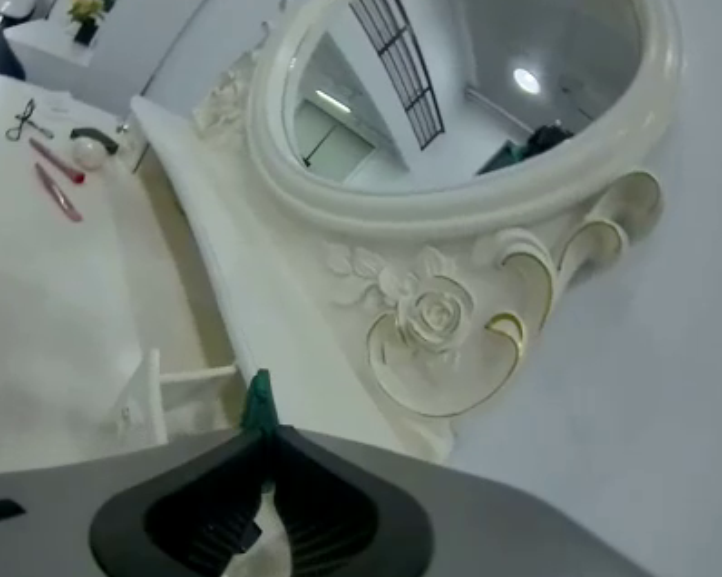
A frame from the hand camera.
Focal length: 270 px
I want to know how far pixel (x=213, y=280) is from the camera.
0.206 metres
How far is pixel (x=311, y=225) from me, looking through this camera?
0.311 metres
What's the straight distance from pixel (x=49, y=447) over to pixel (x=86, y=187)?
0.323 metres
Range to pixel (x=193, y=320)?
0.260 metres
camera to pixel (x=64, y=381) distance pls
0.111 metres
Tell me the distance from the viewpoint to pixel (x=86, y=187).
0.226 metres
